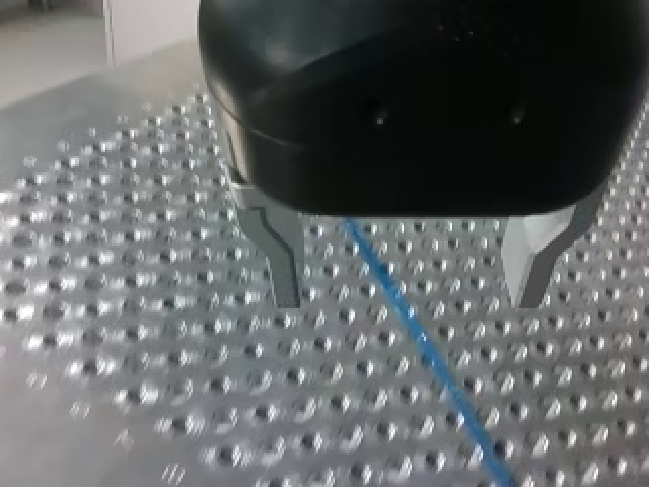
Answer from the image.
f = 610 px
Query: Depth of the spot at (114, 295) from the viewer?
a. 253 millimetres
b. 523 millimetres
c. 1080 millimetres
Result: a.
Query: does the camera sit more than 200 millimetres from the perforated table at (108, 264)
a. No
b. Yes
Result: b.
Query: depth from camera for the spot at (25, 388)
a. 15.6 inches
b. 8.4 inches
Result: b.
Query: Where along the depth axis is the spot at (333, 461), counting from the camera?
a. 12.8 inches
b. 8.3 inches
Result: b.
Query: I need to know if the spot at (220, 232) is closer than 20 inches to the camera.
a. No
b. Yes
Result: b.
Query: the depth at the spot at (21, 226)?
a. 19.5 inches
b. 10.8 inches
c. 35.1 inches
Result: b.
